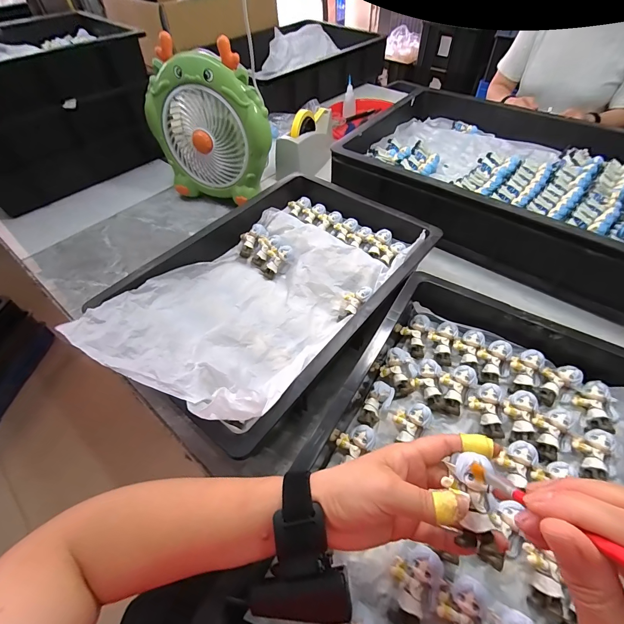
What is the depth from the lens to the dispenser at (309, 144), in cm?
79.6
